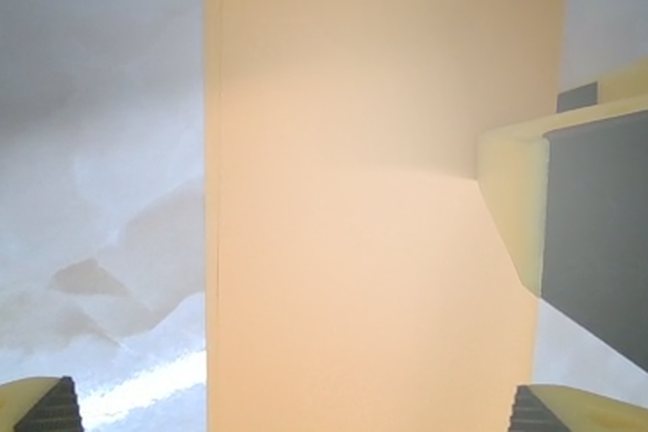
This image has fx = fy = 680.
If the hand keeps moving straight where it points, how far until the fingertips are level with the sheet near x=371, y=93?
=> 89 millimetres
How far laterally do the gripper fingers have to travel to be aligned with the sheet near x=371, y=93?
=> Right by 18 millimetres
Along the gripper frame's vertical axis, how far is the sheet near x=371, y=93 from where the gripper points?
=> Up by 15 millimetres
